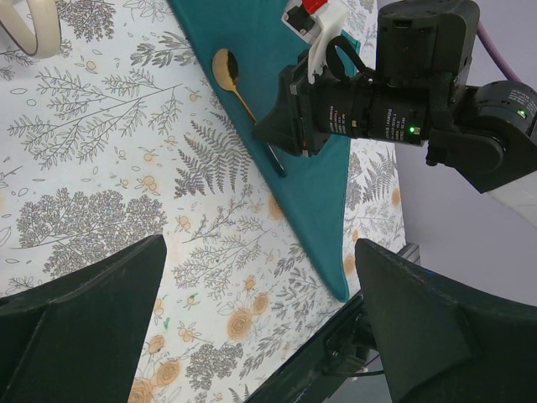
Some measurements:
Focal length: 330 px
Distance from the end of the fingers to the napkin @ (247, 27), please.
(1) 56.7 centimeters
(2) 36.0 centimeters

2

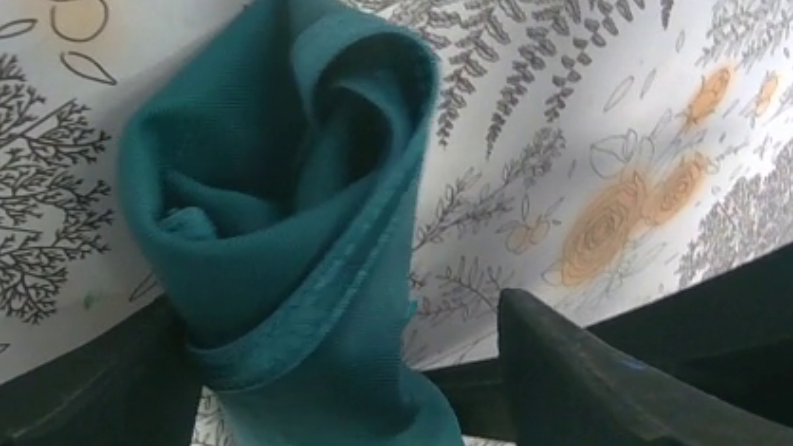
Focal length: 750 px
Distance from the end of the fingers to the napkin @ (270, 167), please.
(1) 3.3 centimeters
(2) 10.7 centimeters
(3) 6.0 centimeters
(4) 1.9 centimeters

1

